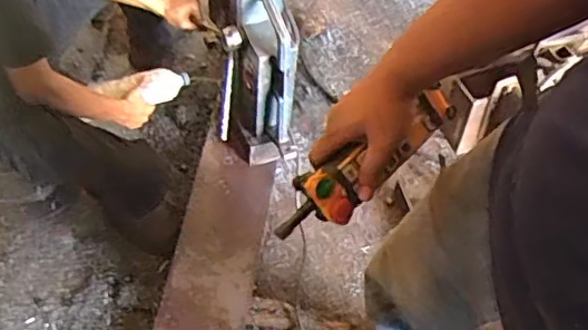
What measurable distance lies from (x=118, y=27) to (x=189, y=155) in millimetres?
656

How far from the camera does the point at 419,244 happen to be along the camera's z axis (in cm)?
79.8

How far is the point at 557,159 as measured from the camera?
0.35 m

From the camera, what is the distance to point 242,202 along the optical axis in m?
1.60

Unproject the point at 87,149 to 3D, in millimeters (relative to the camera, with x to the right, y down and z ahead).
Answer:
(-502, -37, 1523)

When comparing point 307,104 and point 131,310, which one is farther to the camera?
point 307,104

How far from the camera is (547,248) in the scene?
365mm

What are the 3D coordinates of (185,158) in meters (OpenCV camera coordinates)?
(-0.301, -0.017, 1.739)

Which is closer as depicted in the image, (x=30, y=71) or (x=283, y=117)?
(x=30, y=71)

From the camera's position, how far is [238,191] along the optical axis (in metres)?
1.62

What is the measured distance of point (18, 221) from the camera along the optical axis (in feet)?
5.34

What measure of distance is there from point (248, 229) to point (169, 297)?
0.27 m

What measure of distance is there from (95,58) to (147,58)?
7.54 inches

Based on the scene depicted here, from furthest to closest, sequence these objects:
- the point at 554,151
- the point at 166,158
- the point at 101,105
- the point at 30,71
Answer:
1. the point at 166,158
2. the point at 101,105
3. the point at 30,71
4. the point at 554,151

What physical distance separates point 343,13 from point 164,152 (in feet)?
2.62

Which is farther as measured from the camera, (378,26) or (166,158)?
(378,26)

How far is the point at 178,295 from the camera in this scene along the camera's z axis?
1.40 metres

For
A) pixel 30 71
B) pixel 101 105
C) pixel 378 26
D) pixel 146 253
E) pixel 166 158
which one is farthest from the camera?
pixel 378 26

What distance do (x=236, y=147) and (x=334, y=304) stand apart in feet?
1.50

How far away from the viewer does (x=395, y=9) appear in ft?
6.88

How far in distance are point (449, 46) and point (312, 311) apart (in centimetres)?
100.0

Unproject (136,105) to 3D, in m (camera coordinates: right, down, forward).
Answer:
(-0.378, -0.143, 1.504)

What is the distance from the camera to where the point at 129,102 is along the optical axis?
1483mm
